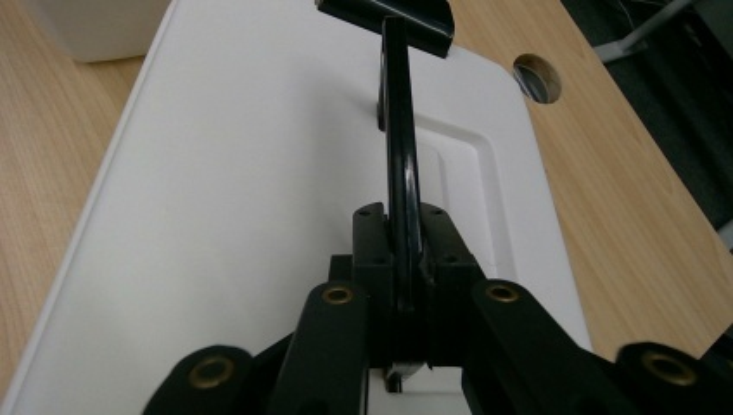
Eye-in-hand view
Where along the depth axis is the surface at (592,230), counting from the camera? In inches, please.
11.7 inches
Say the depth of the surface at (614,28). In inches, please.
54.4 inches
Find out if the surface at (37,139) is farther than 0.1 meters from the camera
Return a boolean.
true
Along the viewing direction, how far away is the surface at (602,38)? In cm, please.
134.3 centimeters
